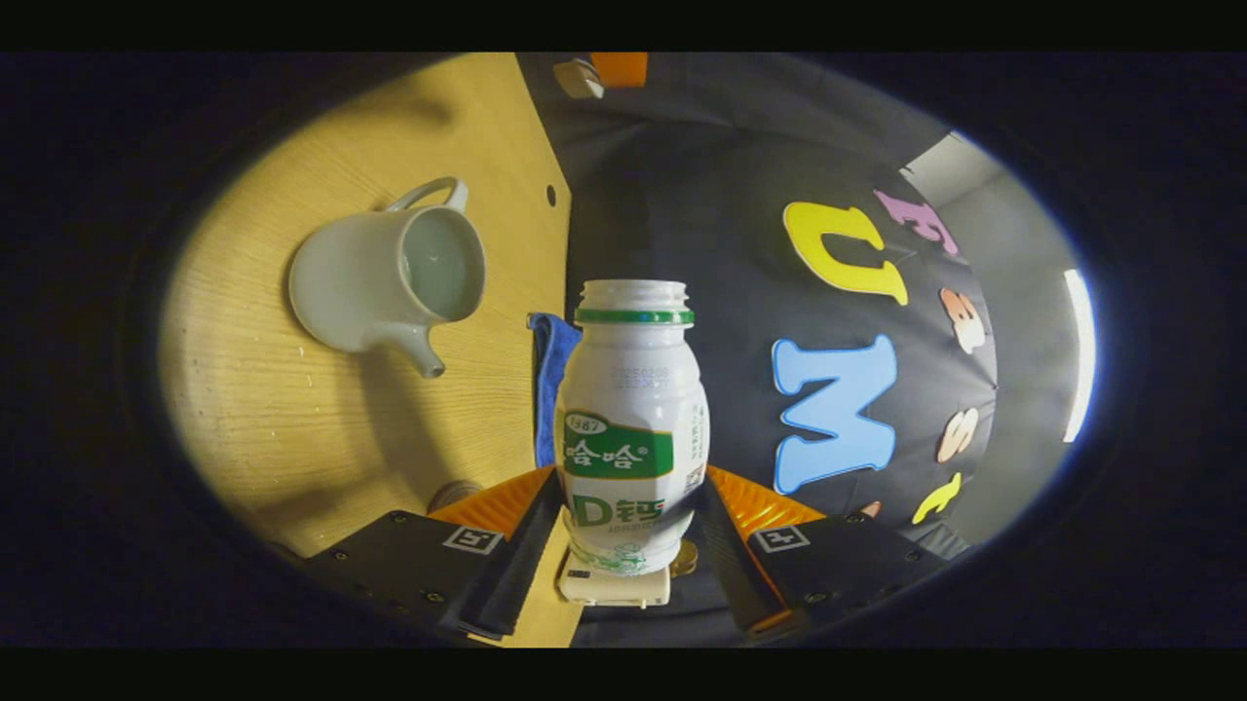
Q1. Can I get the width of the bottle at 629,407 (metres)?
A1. It measures about 0.056 m.

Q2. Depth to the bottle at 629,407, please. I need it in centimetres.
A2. 9.6 cm or so.

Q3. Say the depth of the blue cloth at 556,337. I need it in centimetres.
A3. The depth is 39.0 cm.

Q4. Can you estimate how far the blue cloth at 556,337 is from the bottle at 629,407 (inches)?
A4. I'd say 12.2 in.

